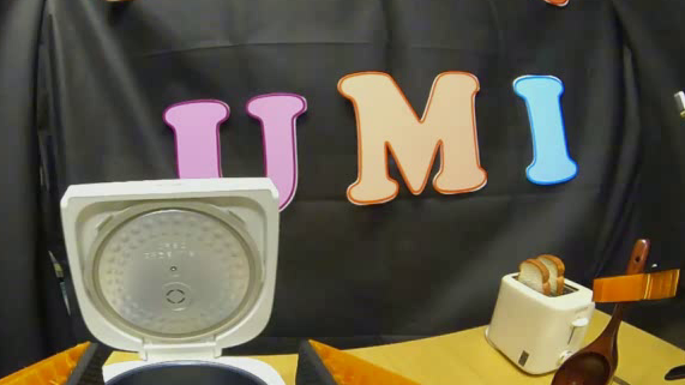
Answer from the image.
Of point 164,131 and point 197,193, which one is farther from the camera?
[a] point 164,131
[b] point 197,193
[a]
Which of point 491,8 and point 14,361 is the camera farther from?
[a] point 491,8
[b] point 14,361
[a]
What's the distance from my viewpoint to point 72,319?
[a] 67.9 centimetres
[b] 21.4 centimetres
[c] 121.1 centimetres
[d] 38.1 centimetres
[a]
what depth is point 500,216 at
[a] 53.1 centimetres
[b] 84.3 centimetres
[b]
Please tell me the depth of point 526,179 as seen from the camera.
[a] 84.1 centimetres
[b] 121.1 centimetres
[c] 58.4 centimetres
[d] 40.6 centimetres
[a]
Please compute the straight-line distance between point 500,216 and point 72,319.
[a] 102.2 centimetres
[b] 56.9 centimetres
[a]
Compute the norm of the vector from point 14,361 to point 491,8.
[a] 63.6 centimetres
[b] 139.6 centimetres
[b]
